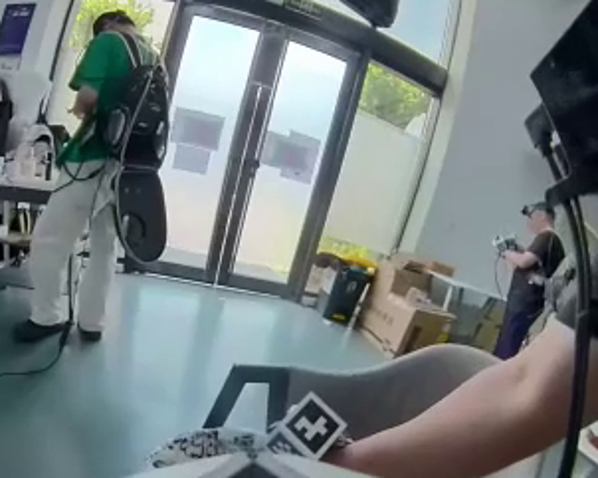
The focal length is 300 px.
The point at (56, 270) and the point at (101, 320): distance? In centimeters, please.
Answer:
Approximately 35.2 centimeters.
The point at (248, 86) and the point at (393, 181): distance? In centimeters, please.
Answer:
Approximately 159.6 centimeters.
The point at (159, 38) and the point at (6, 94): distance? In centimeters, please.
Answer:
Approximately 125.6 centimeters.
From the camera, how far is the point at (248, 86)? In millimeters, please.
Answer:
It's 2484 millimeters away.
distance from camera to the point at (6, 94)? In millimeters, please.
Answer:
I'd say 1507 millimeters.
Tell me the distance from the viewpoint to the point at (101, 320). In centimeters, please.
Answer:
Estimated at 131.8 centimeters.
